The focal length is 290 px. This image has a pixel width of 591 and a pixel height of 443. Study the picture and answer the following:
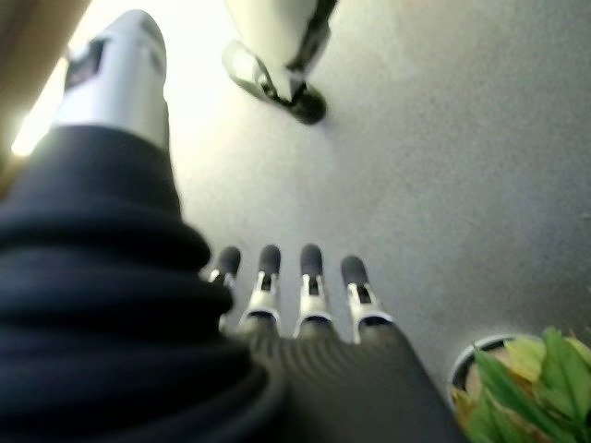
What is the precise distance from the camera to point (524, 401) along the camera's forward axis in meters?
0.32

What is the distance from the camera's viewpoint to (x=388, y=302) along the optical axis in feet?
1.67

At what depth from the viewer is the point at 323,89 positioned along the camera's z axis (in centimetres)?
44.6

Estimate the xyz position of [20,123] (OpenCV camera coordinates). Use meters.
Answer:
(-0.362, -0.111, 0.421)

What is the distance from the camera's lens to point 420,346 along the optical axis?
522 millimetres

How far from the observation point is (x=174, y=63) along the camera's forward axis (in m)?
0.44

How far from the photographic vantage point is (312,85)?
1.460ft

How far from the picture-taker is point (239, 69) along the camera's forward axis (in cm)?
43.7

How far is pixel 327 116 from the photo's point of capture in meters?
0.45

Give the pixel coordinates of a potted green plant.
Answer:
(526, 388)
